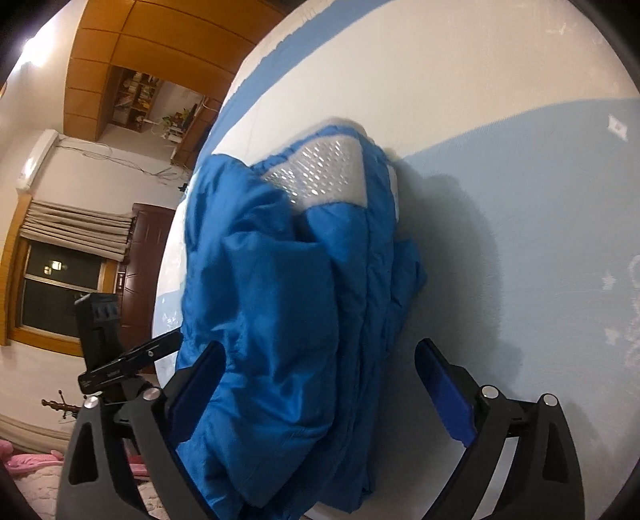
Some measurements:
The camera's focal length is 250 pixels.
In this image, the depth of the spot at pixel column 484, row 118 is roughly 4.2 inches.
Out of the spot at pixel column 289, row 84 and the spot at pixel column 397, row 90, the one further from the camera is the spot at pixel column 289, row 84.
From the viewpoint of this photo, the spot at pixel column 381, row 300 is 3.9 inches away.
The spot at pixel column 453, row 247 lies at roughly 4.5 inches from the camera.
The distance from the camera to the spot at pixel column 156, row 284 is 88.0 inches.
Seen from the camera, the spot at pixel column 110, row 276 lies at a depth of 75.4 inches.
